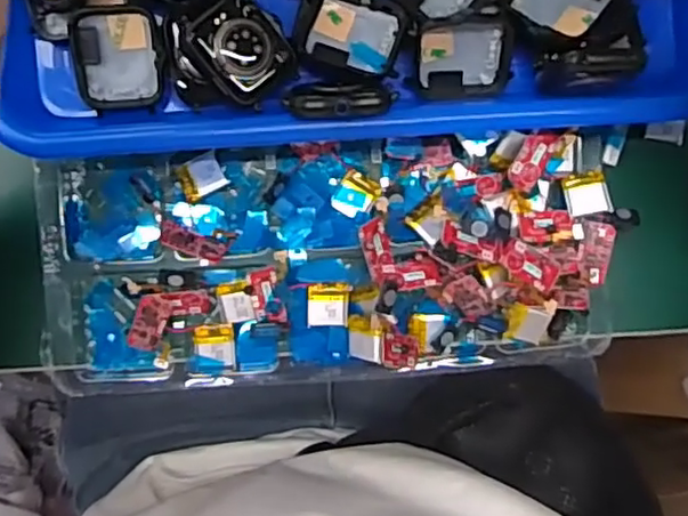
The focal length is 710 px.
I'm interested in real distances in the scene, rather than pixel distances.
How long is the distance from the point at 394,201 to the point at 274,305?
7.4 cm

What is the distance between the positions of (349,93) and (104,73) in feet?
0.365

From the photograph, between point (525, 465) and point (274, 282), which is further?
point (525, 465)

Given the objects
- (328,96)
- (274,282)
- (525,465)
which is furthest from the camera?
(525,465)

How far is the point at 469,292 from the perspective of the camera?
0.324 m

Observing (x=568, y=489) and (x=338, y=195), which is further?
(x=568, y=489)

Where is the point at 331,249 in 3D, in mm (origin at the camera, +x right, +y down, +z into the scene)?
(-6, -4, 335)

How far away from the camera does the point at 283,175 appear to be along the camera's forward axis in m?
0.325

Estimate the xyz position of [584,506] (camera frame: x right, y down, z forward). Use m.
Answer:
(0.149, 0.153, 0.441)

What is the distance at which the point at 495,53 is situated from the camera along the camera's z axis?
0.318m

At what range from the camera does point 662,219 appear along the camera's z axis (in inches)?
14.63

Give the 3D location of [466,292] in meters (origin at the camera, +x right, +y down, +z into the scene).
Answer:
(0.055, 0.016, 0.323)

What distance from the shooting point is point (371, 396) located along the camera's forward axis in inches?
21.55

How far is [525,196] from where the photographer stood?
1.083 ft

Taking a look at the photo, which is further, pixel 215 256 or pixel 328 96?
pixel 215 256

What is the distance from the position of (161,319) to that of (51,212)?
7.1 centimetres

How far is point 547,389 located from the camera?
46.8cm

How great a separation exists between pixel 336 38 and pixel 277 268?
105 mm

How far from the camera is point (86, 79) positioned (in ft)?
1.026

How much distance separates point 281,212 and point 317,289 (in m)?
0.040

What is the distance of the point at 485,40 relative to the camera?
1.031ft

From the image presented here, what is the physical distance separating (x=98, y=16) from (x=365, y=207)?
0.469 ft

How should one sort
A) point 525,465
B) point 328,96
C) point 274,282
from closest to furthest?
1. point 328,96
2. point 274,282
3. point 525,465
